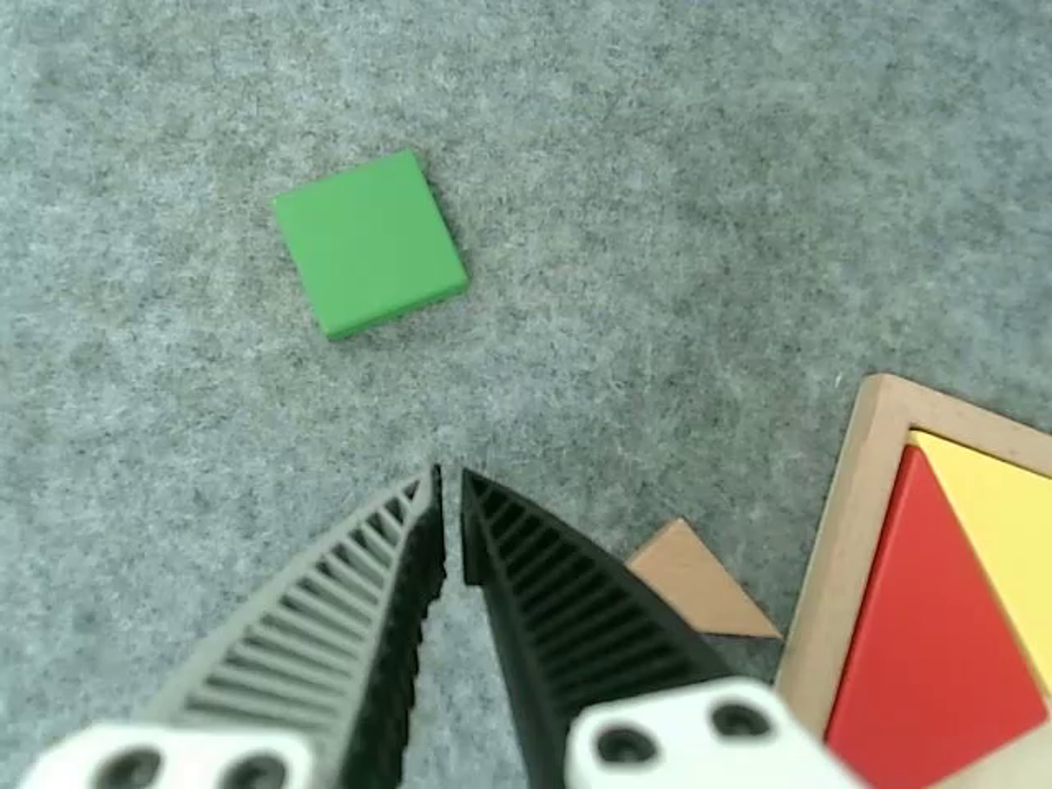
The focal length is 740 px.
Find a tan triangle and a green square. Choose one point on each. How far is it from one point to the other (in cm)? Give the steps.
Tan triangle: pixel (699, 582), depth ≈ 16.6 cm
Green square: pixel (370, 245), depth ≈ 17.2 cm
Gap in the image plane ≈ 10.6 cm
Depth gap = 17.2 - 16.6 = 0.6 cm
Straight-line distance = √(gap in the image plane² + depth gap²) = √(10.6² + 0.6²) = 10.6 cm
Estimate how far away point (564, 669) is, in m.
0.084
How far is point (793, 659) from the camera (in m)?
0.165
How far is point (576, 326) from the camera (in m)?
0.179
